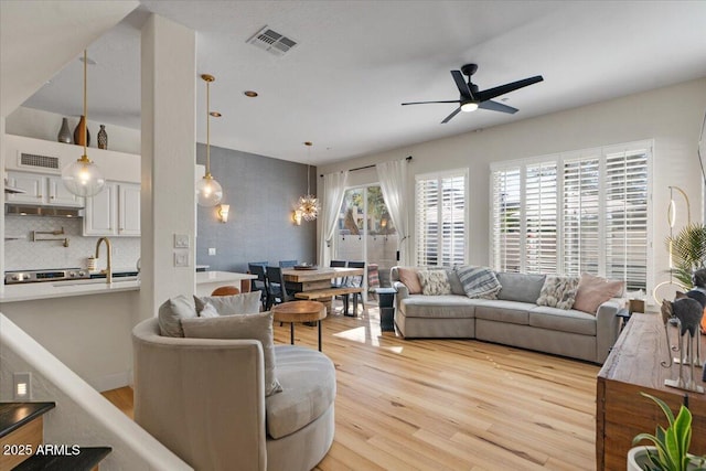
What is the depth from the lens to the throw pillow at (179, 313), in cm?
185.4
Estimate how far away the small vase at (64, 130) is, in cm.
444.9
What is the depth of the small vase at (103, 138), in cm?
468.4
